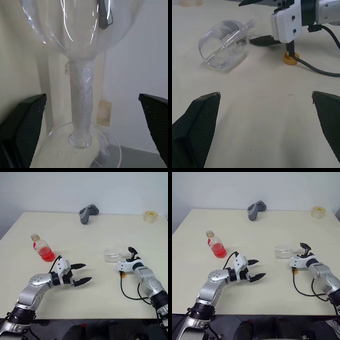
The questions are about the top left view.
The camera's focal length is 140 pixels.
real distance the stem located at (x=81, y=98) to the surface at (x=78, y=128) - 3 cm
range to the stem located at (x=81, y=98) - 10 cm
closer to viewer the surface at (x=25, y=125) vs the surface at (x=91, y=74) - The surface at (x=25, y=125)
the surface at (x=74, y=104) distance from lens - 10 cm
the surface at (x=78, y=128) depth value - 11 cm
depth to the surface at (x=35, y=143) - 8 cm
